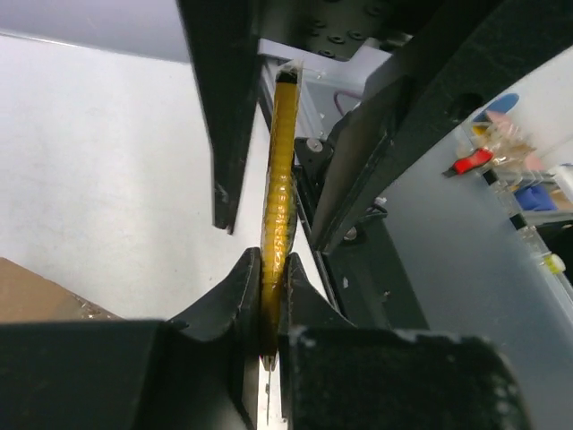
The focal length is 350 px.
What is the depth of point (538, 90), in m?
2.014
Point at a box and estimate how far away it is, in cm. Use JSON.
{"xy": [40, 290], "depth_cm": 24.1}
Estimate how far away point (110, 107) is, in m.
0.472
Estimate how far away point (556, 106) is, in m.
1.972
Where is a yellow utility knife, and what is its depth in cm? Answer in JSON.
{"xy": [282, 179], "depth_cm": 13.2}
